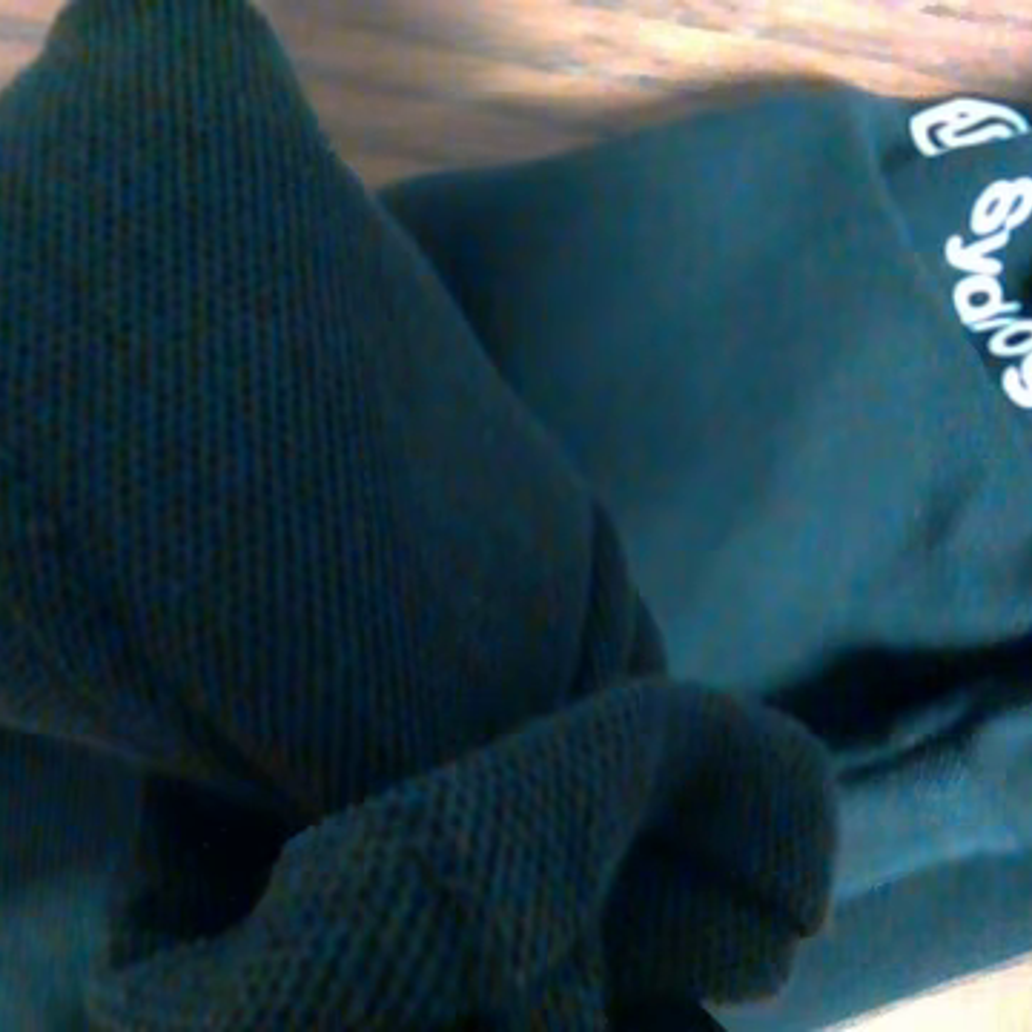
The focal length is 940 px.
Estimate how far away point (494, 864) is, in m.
0.066
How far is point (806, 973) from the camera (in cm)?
16.7
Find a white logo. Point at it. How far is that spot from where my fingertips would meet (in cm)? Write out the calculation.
Where the fingertips would meet: pixel (453, 847), depth ≈ 9.5 cm
White logo: pixel (961, 124), depth ≈ 16.2 cm
Ahead = object depth - fingertip depth = 16.2 - 9.5 = 6.7 cm
Right of the fingertips ≈ 8.8 cm
Down from the fingertips ≈ -10.3 cm
Distance = √(ahead² + right² + down²) = √(6.7² + 8.8² + (-10.3)²) = 15.1 cm
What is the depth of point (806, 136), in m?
0.157
